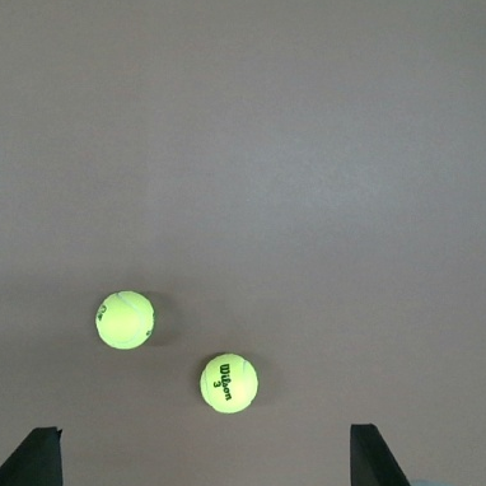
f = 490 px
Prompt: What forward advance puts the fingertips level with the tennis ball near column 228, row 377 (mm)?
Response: 389 millimetres.

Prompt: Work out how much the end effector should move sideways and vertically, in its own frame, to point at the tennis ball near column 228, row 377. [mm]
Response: 3 millimetres right, then 126 millimetres down.

